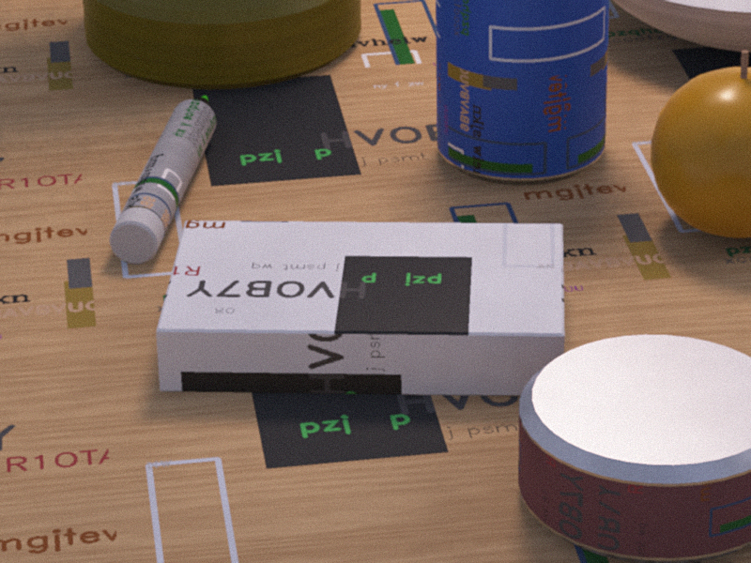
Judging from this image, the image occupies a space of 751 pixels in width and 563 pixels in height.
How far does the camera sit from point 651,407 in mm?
789

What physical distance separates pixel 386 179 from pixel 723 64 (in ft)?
0.581

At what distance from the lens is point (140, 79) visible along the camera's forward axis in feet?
3.596

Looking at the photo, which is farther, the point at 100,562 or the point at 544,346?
the point at 544,346

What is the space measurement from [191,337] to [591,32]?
0.218 metres

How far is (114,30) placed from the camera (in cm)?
109.1

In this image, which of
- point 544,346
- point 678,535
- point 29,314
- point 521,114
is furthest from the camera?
point 521,114

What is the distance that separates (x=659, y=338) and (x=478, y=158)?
19.1cm

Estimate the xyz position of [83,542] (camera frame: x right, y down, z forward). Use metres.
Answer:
(-0.089, 0.079, 0.793)

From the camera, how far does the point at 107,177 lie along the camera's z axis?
1.016 m

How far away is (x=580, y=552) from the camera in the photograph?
30.87 inches

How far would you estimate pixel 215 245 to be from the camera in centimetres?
91.2

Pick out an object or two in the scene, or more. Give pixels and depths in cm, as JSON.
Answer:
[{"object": "box", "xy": [361, 308], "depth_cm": 87.0}]

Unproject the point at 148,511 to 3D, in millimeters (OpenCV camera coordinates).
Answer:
(-70, 71, 808)

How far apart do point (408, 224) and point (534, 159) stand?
0.090 meters

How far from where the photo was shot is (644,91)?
1.078 metres

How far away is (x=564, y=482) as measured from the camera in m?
0.774

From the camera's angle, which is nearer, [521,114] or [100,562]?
[100,562]
